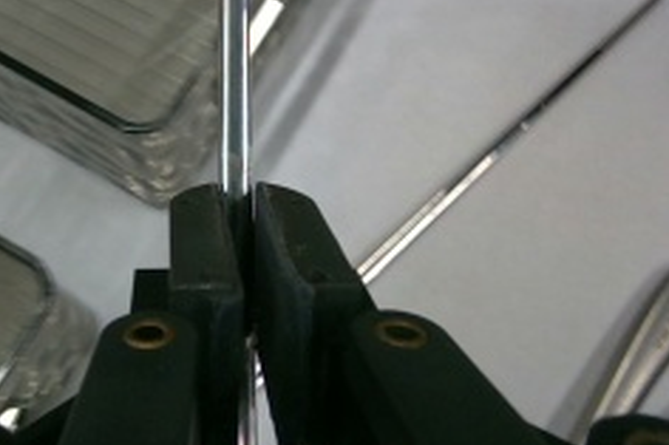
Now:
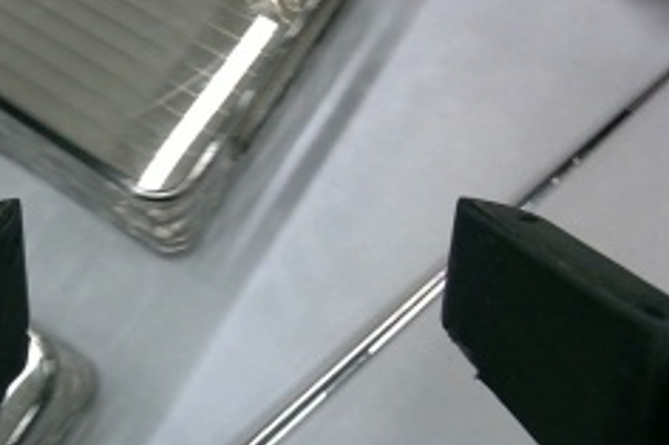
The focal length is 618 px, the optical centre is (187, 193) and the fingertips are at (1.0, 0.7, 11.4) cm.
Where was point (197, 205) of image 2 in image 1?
[181, 145]
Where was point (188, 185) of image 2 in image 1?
[169, 116]
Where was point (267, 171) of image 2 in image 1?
[254, 124]
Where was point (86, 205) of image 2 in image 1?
[81, 162]
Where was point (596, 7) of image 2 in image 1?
out of view
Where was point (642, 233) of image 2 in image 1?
[616, 166]
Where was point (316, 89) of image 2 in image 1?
[297, 44]
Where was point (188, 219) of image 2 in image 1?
[174, 161]
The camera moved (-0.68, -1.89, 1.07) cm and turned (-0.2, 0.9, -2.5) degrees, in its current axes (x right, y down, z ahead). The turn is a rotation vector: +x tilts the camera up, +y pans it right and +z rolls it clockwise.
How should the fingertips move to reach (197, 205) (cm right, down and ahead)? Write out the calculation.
Same point in image 1: (181, 145)
Lens distortion: small
Corrected for the turn = (181, 145) rotated by (0.2, -0.9, 2.5) degrees = (173, 142)
Disparity in y = 142 - 205 = -63 px
Pixels from centre = 142 - 193 = -51 px
Depth = (focal length * move down - pixels from centre * move ahead) / disparity = (618 * (-1.89) - (-51) * 1.07) / (-63) = (-1168.02 - (-54.57)) / (-63) = -1113.45 / (-63) = 17.7 cm
Right of the camera = (x - centre x) * depth / focal length = (197 - 187) * 17.7 / 618 = 0.3 cm
Down from the camera = (y - centre y) * depth / focal length = (205 - 193) * 17.7 / 618 = 0.3 cm
From the fingertips = (right, down, depth) - fingertips = (0.3, 0.3, 17.7) - (1.0, 0.7, 11.4) = (-0.7, -0.4, 6.3) cm
Between the fingers? no
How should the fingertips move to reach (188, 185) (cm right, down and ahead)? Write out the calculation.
Same point in image 1: (169, 116)
Lens distortion: small
Corrected for the turn = (169, 116) rotated by (0.2, -0.9, 2.5) degrees = (163, 113)
Disparity in y = 113 - 185 = -72 px
Pixels from centre = 113 - 193 = -80 px
Depth = (focal length * move down - pixels from centre * move ahead) / disparity = (618 * (-1.89) - (-80) * 1.07) / (-72) = (-1168.02 - (-85.6)) / (-72) = -1082.42 / (-72) = 15.0 cm
Right of the camera = (x - centre x) * depth / focal length = (188 - 187) * 15.0 / 618 = 0.0 cm
Down from the camera = (y - centre y) * depth / focal length = (185 - 193) * 15.0 / 618 = -0.2 cm
From the fingertips = (right, down, depth) - fingertips = (0.0, -0.2, 15.0) - (1.0, 0.7, 11.4) = (-1.0, -0.9, 3.6) cm
Between the fingers? no
